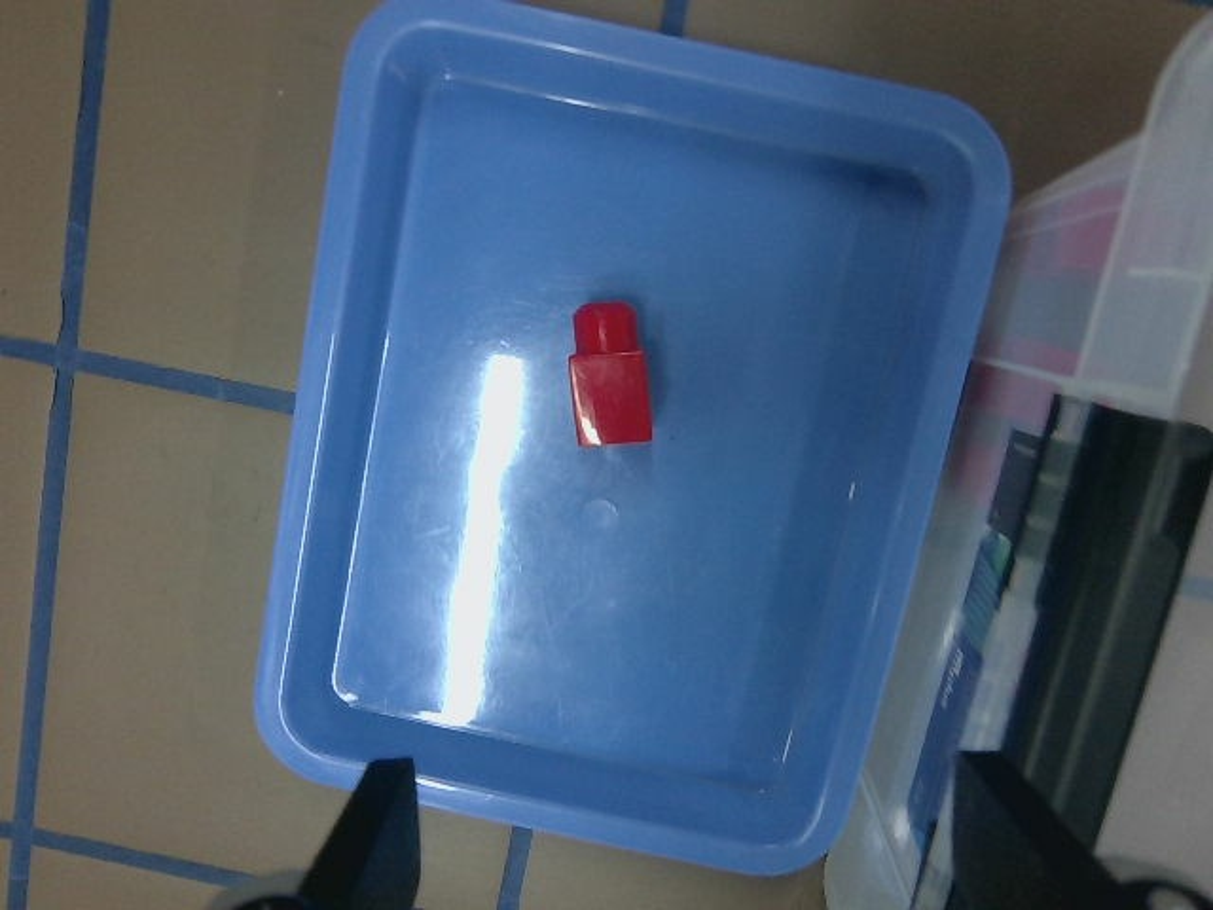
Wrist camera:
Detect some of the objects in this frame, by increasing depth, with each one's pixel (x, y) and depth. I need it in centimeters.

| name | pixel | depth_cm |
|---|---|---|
| red plastic block | [607, 370] | 35.4 |
| blue tray | [679, 645] | 40.1 |

